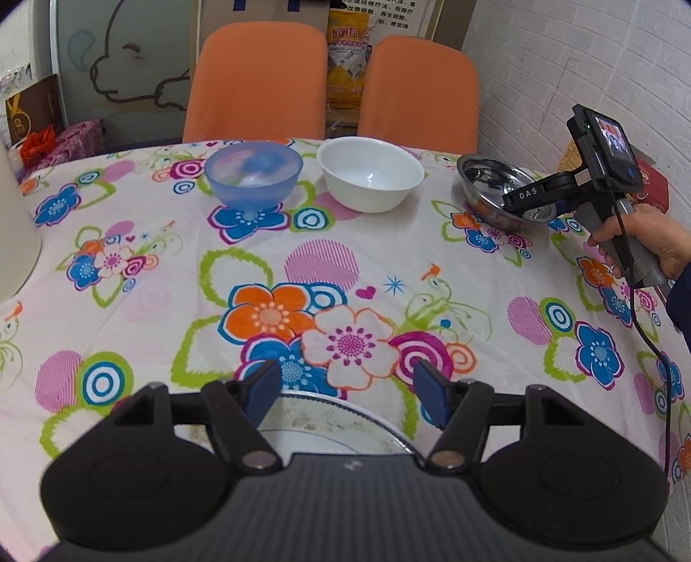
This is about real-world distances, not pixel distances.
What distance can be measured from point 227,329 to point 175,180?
0.23 meters

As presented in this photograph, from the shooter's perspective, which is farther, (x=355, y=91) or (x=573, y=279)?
(x=355, y=91)

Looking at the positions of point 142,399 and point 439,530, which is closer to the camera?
point 439,530

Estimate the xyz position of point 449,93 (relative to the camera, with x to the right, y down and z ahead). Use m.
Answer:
(0.277, -0.576, 0.806)

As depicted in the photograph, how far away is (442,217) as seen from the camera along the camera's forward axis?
36.6 cm

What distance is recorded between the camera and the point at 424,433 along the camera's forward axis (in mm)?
203

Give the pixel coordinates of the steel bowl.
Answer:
(496, 190)

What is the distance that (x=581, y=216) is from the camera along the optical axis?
284 mm

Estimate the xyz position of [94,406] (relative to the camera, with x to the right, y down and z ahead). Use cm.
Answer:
(-18.8, 8.5, 16.1)

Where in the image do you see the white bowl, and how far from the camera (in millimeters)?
(370, 173), 377 millimeters

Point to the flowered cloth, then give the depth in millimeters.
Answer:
(172,276), 247 millimeters

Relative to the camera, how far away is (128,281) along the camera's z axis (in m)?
0.23

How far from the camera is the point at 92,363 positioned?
180 mm

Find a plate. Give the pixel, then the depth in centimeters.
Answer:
(328, 427), 16.8 centimeters

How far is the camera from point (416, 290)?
285 millimetres

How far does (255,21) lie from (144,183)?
62.9cm

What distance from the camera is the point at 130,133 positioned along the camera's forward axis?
109.7cm

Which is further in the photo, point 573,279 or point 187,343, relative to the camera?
point 573,279

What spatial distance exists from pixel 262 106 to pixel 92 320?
0.72 meters

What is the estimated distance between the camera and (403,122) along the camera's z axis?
0.83m

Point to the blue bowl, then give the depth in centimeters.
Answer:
(253, 173), 35.0 centimeters

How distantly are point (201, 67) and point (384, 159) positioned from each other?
2.171 feet
